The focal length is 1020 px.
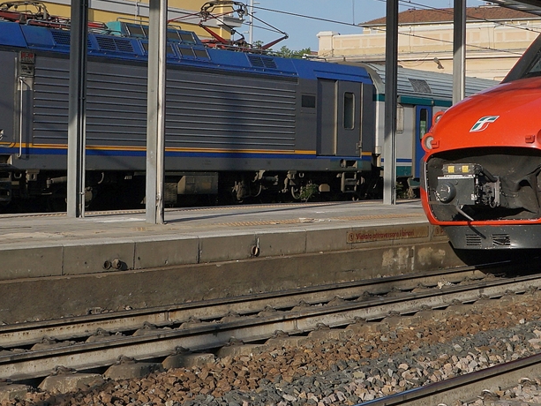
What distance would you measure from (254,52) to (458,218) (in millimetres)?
12022

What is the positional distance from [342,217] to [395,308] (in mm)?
5676

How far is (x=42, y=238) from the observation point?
449 inches

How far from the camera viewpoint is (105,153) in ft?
62.3

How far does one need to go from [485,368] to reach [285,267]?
16.7 ft

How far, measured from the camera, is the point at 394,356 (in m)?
7.57

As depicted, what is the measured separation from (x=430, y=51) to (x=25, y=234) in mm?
55168

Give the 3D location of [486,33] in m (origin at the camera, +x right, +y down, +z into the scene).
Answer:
(13.91, -10.94, 64.36)

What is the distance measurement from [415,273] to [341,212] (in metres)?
3.42

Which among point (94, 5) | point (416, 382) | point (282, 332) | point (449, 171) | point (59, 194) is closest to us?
point (416, 382)

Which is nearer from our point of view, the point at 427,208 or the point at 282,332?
the point at 282,332

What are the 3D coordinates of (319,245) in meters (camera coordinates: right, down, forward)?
(0.61, 0.51, 12.55)

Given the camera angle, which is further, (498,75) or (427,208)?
(498,75)

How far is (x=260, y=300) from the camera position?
1019 cm

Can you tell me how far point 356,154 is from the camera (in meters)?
23.9

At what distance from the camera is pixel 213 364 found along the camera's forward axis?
7458 mm

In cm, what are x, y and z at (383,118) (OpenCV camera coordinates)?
(274, -204, 2467)

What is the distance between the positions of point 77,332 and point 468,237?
4066 mm

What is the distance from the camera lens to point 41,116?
705 inches

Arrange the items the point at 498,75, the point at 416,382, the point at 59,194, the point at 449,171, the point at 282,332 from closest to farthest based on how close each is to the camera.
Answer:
the point at 416,382
the point at 282,332
the point at 449,171
the point at 59,194
the point at 498,75

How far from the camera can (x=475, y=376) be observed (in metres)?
6.57

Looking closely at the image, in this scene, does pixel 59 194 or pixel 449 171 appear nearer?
pixel 449 171

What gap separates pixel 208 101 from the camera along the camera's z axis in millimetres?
20353
